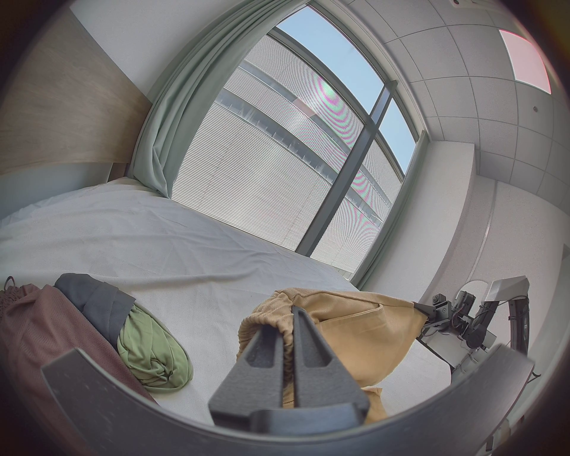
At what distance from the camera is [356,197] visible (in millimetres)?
1589

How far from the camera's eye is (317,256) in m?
1.599

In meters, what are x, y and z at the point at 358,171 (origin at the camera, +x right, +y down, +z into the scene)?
(0.752, -0.586, 1.432)

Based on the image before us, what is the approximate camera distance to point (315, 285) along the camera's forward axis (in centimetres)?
85.9

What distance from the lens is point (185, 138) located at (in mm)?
738

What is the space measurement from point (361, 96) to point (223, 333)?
7.315 feet

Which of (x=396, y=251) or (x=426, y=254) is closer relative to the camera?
(x=426, y=254)

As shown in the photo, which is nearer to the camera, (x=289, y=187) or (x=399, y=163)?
(x=289, y=187)

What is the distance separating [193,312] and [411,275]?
7.131ft

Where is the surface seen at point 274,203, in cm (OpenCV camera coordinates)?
(-8.4, -20.8, 129.3)

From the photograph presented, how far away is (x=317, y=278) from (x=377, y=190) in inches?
57.01

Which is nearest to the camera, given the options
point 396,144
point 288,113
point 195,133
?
point 195,133

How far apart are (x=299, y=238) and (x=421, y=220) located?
1649mm

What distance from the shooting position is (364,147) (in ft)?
4.528

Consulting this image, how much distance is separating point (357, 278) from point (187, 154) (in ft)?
7.335

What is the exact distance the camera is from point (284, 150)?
116.8 cm

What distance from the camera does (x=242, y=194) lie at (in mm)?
1138

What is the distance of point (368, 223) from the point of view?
1.816 m

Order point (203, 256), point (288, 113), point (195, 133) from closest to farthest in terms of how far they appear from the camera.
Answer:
1. point (203, 256)
2. point (195, 133)
3. point (288, 113)

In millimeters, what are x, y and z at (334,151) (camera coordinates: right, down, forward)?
(499, -763, 1400)

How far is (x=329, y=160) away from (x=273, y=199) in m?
0.692

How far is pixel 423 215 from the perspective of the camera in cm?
160.3

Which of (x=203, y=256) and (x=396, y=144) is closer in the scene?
(x=203, y=256)
